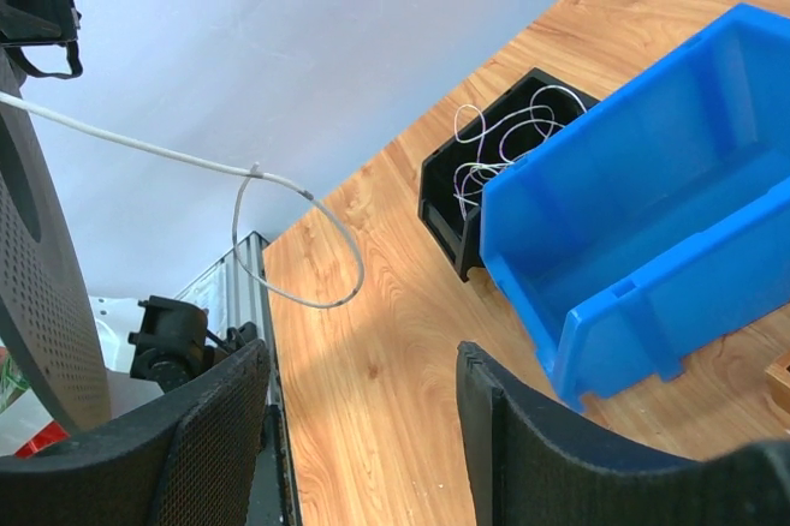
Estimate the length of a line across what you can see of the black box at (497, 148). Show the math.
True span ~ 18.6 cm
Opposite edges: (434, 239), (549, 75)
Apparent span = sqrt((549 - 434)**2 + (239 - 75)**2) = 200 px
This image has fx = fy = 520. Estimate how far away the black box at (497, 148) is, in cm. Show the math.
Depth = focal length * true span / apparent span = 520 * 18.6 / 200 = 48.4 cm
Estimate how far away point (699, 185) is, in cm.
40.8
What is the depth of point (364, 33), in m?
0.705
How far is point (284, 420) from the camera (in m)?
0.574
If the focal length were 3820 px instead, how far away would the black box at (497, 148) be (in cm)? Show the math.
Depth = focal length * true span / apparent span = 3820 * 18.6 / 200 = 355.3 cm
